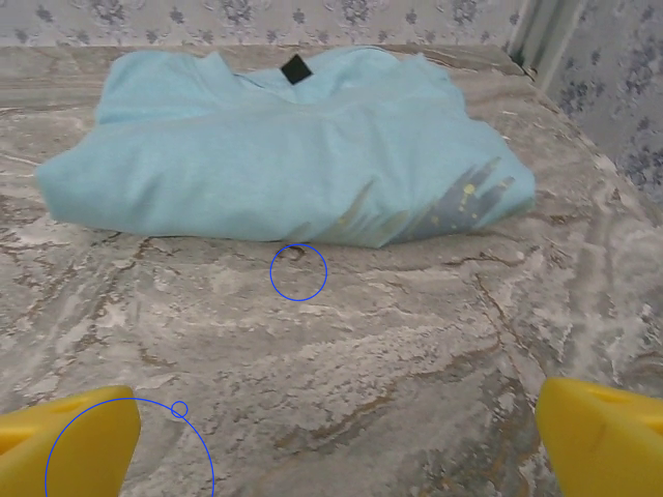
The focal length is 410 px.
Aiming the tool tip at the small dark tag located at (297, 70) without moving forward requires 2.4 cm to the left and 6.6 cm up.
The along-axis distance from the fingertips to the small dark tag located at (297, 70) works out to 22.0 cm.
